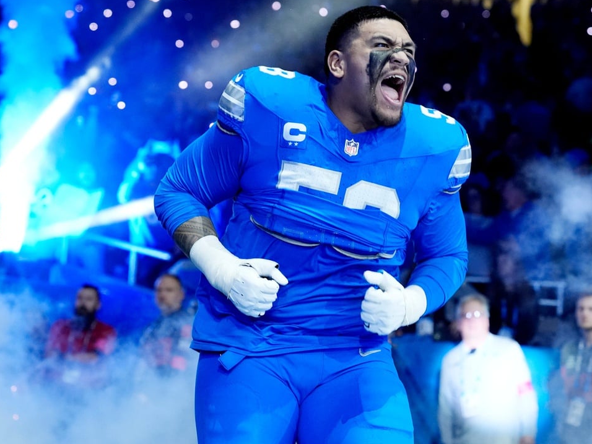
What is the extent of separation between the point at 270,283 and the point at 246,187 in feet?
1.05

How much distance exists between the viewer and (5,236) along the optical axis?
22.3 ft

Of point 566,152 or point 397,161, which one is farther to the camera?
point 566,152

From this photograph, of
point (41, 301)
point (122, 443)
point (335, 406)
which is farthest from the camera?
point (41, 301)

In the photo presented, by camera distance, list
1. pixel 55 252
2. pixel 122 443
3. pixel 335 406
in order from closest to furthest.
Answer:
pixel 335 406, pixel 122 443, pixel 55 252

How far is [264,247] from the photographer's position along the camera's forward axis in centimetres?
204

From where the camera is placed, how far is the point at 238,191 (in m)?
2.16

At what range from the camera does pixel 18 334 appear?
528cm

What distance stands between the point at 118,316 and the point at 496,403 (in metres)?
2.81

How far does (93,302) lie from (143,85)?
7.53 ft

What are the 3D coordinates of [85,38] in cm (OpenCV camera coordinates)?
(-181, -157, 698)

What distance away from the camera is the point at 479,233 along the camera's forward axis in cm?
555

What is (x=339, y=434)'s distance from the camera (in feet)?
5.95

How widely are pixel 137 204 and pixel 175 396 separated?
2.37 metres

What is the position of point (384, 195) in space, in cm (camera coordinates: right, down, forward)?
(22, -6, 201)

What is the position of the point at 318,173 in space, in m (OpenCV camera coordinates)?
(0.06, -0.12, 2.01)

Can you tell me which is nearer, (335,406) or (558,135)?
(335,406)

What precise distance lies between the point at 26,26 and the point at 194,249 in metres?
5.84

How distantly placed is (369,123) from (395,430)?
2.46ft

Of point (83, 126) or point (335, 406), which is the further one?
point (83, 126)

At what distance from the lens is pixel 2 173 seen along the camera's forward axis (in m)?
7.00

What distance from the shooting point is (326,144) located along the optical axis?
202 cm

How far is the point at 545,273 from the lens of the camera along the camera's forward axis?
5.34m
